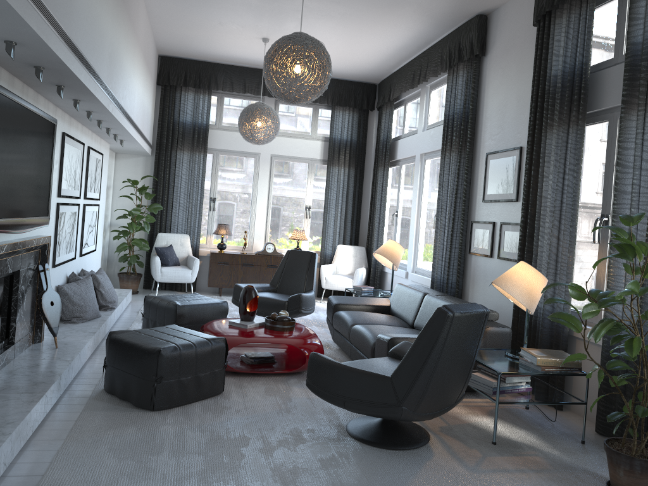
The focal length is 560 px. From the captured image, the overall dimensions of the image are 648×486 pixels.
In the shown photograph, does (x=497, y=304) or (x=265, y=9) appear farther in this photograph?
(x=265, y=9)

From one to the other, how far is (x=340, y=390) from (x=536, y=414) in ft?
5.30

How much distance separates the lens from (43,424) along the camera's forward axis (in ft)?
9.70

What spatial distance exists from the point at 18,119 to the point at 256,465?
221cm

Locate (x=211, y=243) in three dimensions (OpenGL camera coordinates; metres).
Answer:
(-1.64, -0.33, -8.18)

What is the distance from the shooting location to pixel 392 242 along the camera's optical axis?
6059 mm

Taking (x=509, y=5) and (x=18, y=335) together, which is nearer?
(x=18, y=335)

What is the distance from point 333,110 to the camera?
8.40 m

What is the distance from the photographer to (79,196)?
17.1ft

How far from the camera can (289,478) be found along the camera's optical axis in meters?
2.56

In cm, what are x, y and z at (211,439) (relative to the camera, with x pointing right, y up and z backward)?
(-59, -115, -293)

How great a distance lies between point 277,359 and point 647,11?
3.55 m

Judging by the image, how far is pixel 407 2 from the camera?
533cm

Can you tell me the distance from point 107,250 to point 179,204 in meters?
1.18

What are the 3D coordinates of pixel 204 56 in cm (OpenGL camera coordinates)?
(-166, 228, -775)

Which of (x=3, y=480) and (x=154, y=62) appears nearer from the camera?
(x=3, y=480)

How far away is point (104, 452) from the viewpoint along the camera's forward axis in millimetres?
2686

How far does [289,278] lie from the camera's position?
20.2 feet

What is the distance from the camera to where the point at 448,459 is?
2.91 m

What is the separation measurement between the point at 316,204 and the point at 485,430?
5492 millimetres

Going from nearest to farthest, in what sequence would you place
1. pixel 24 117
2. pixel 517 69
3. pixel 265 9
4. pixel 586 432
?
pixel 24 117 < pixel 586 432 < pixel 517 69 < pixel 265 9

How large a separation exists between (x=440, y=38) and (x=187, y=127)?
3707mm

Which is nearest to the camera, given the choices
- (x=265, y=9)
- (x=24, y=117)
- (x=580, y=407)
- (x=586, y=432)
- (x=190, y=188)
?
(x=24, y=117)
